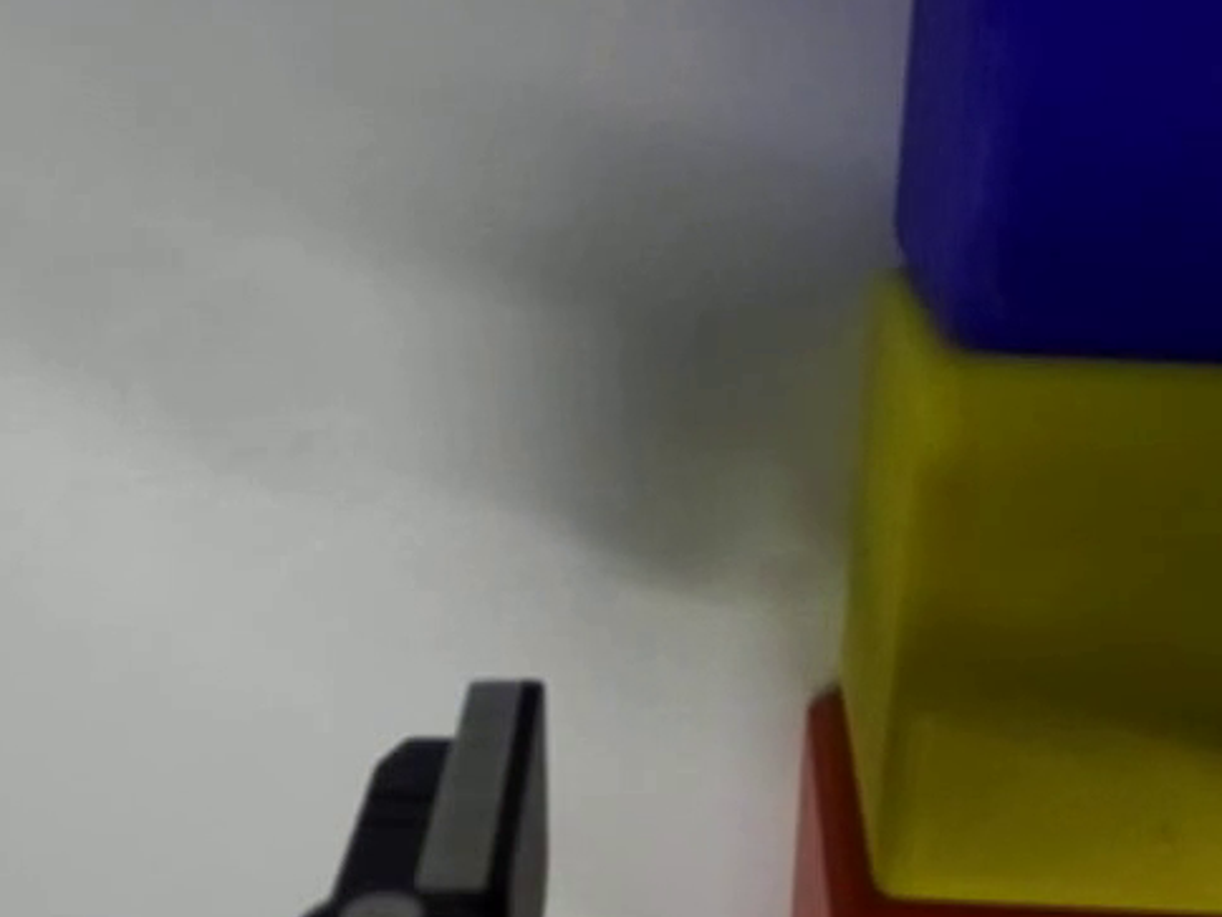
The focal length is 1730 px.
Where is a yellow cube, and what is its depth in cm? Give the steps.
Pixel: (1172, 546)
Opposite edges: (1117, 907), (1203, 368)
Size in pixels = √((1203 − 1117)² + (907 − 368)²) = 546 px
True size ≈ 4.9 cm
Distance from the camera = focal length × true size / size in pixels = 1730 × 4.9 / 546 = 15.5 cm
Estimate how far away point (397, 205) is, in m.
0.186
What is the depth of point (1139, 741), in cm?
14.9
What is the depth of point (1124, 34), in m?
0.131
